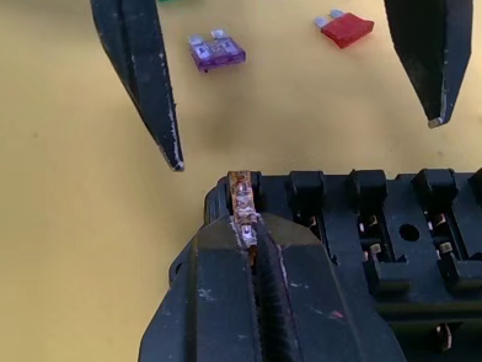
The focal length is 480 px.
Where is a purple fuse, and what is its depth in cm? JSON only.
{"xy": [220, 52], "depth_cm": 18.0}
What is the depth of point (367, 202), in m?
0.122
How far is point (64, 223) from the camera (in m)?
0.141
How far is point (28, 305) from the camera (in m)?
0.128
